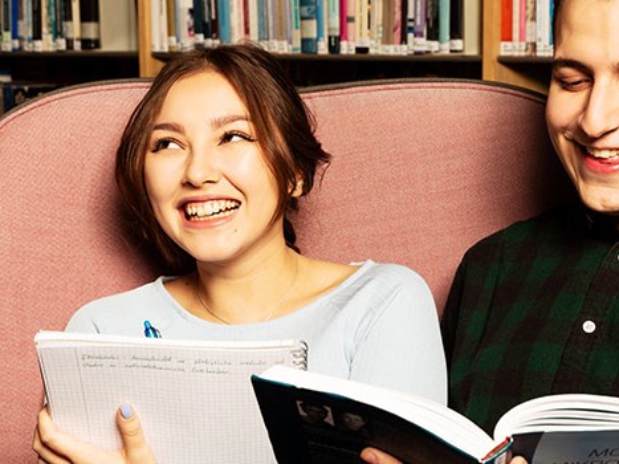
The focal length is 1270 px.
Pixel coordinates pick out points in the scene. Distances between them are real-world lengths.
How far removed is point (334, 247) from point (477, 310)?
8.6 inches

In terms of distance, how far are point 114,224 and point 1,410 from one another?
0.85 ft

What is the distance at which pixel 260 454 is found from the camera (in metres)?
1.25

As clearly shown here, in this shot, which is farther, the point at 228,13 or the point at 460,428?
the point at 228,13

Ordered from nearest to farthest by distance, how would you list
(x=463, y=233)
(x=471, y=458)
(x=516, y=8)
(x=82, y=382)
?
(x=471, y=458) < (x=82, y=382) < (x=463, y=233) < (x=516, y=8)

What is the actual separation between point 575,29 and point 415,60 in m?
1.57

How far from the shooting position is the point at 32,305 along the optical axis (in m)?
1.53

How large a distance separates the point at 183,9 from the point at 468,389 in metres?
1.72

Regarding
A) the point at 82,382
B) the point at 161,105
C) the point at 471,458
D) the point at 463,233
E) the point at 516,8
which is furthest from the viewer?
the point at 516,8

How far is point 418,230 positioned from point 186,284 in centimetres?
33

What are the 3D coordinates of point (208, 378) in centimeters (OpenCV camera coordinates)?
(-9, 13, 117)

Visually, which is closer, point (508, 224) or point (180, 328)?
point (180, 328)

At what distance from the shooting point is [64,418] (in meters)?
1.24

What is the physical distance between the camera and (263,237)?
56.3 inches

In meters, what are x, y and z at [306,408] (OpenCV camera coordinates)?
(0.00, 0.14, 1.04)

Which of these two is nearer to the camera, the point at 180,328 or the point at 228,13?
the point at 180,328

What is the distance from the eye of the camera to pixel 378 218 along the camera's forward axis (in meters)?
1.66

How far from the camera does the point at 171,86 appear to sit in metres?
1.42

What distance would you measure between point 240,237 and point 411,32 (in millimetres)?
1407

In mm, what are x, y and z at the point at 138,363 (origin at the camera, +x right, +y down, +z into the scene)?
(-155, 120, 1164)

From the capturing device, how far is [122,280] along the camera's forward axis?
5.16 ft

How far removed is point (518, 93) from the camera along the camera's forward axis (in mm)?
1726

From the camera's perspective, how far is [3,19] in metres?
3.36
